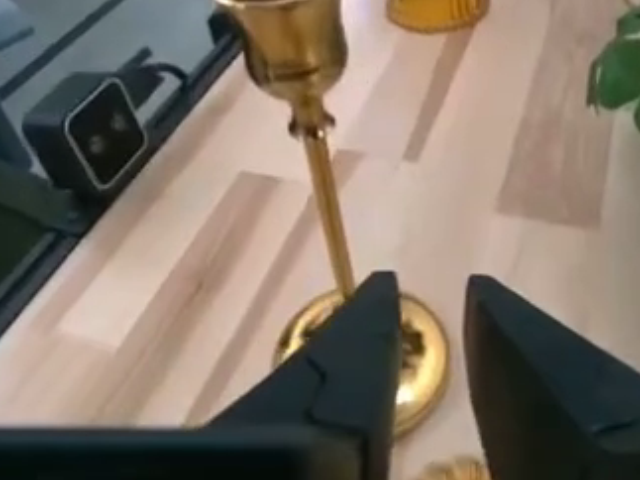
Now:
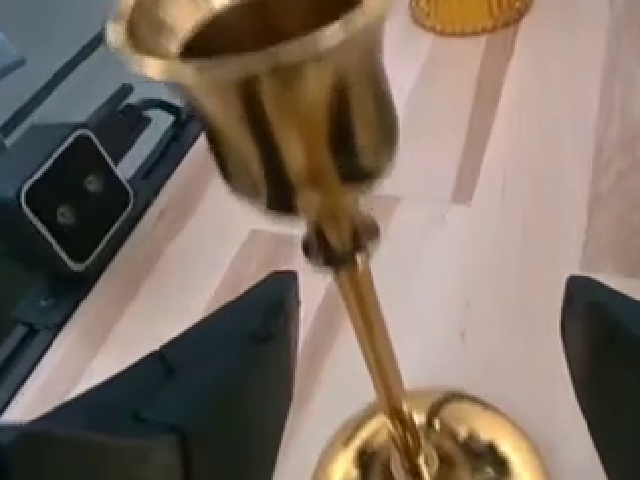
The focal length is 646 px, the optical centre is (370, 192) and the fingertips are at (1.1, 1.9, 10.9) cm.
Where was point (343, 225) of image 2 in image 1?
[313, 110]
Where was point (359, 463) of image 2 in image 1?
[307, 332]
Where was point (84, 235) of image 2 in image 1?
[108, 163]
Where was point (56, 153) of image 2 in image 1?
[93, 94]
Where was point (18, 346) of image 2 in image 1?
[47, 248]
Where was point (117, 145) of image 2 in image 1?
[137, 96]
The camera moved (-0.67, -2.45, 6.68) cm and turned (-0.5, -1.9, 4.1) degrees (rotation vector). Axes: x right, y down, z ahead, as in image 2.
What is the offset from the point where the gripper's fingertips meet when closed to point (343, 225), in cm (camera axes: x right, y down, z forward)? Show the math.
Match in image 1: (313, 110)
Lens distortion: small
Corrected for the turn = (313, 110) rotated by (0.5, 1.9, -4.1) degrees = (329, 108)
Parallax in y = 108 − 225 = -117 px
Pixels from centre = 108 − 192 = -84 px
Depth = (focal length × move down − pixels from centre × move ahead) / parallax = (646 × (-2.45) − (-84) × 6.68) / (-117) = (-1582.7 − (-561.12)) / (-117) = -1021.58 / (-117) = 8.7 cm
Right of the camera = (x − centre x) × depth / focal length = (343 − 370) × 8.7 / 646 = -0.4 cm
Down from the camera = (y − centre y) × depth / focal length = (225 − 192) × 8.7 / 646 = 0.4 cm
From the fingertips = (right, down, depth) − fingertips = (-0.4, 0.4, 8.7) − (1.1, 1.9, 10.9) = (-1.5, -1.5, -2.2) cm
Between the fingers? no
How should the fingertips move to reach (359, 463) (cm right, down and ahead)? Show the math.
Match in image 1: (307, 332)
Lens distortion: small
Corrected for the turn = (307, 332) rotated by (0.5, 1.9, -4.1) degrees = (339, 329)
Parallax in y = 329 − 463 = -134 px
Pixels from centre = 329 − 192 = 137 px
Depth = (focal length × move down − pixels from centre × move ahead) / parallax = (646 × (-2.45) − 137 × 6.68) / (-134) = (-1582.7 − 915.16) / (-134) = -2497.86 / (-134) = 18.6 cm
Right of the camera = (x − centre x) × depth / focal length = (359 − 370) × 18.6 / 646 = -0.3 cm
Down from the camera = (y − centre y) × depth / focal length = (463 − 192) × 18.6 / 646 = 7.8 cm
From the fingertips = (right, down, depth) − fingertips = (-0.3, 7.8, 18.6) − (1.1, 1.9, 10.9) = (-1.4, 5.9, 7.7) cm
Between the fingers? no
